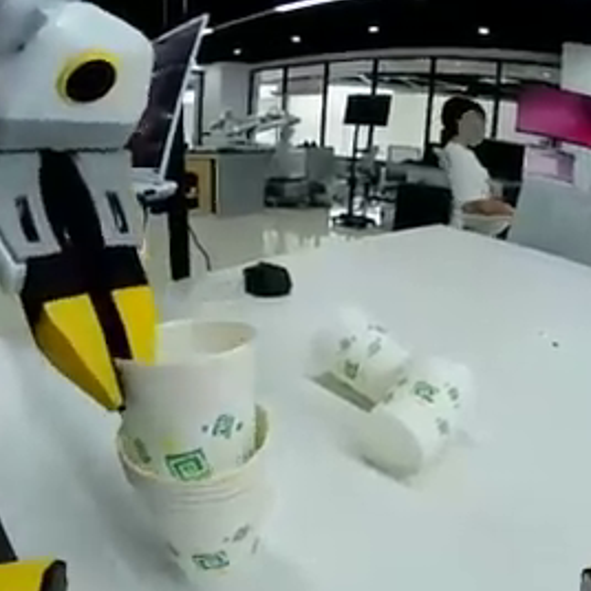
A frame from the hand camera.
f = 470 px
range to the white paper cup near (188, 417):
6.6 inches
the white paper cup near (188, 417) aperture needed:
2.0 inches
